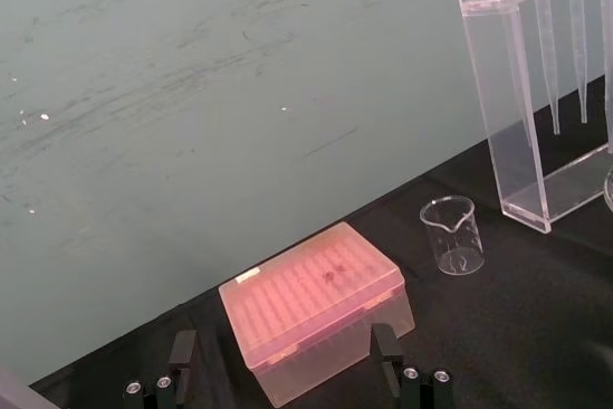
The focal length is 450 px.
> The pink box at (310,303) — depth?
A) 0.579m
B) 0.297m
B
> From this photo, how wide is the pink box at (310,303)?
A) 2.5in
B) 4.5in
B
